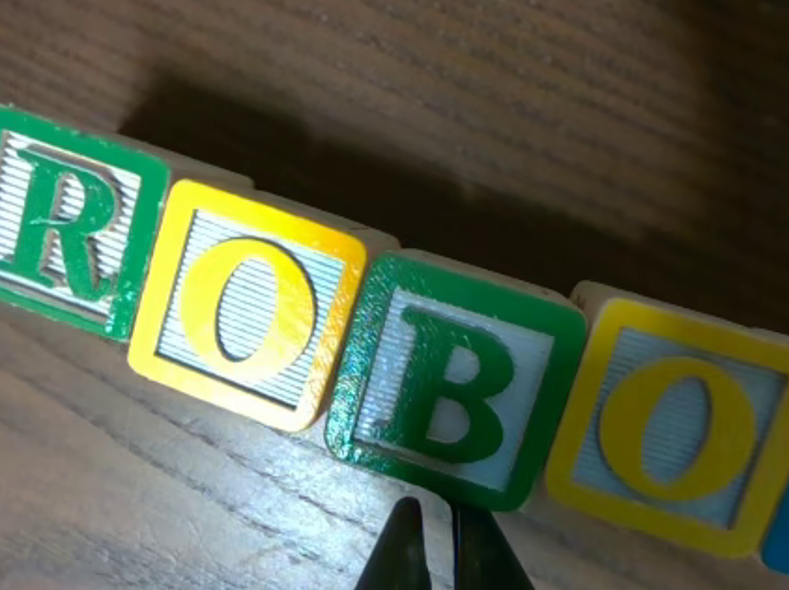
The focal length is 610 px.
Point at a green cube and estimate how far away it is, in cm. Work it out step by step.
Position in the image: (468, 338)
Edges: (346, 344), (559, 414)
Size in the image = sqrt((559 - 346)^2 + (414 - 344)^2) = 224 px
Physical size ≈ 3.0 cm
Depth = focal length * physical size / size in the image = 610 * 3.0 / 224 = 8.2 cm
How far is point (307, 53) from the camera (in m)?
0.108
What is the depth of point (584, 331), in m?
0.079
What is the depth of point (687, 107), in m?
0.102
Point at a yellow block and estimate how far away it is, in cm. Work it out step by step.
Position in the image: (733, 449)
Edges: (651, 532), (718, 322)
Size in the image = sqrt((718 - 651)^2 + (532 - 322)^2) = 220 px
Physical size ≈ 2.9 cm
Depth = focal length * physical size / size in the image = 610 * 2.9 / 220 = 8.0 cm
